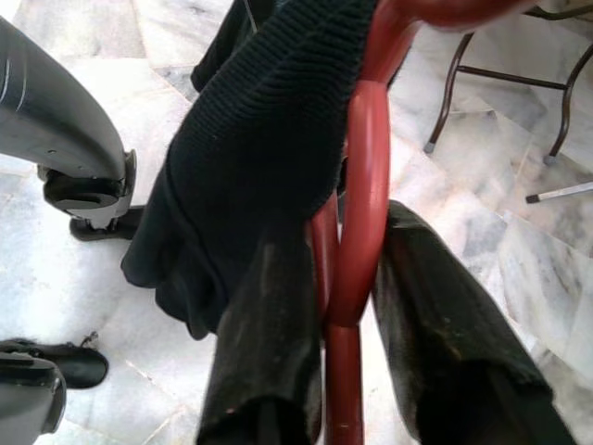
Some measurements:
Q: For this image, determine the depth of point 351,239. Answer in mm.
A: approx. 72 millimetres
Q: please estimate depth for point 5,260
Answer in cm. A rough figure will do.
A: approx. 67 centimetres
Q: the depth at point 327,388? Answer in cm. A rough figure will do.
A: approx. 8 centimetres
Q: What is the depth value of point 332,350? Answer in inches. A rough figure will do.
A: approx. 3 inches
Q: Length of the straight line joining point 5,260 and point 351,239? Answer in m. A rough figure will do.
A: approx. 0.80 metres
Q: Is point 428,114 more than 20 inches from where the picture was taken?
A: yes
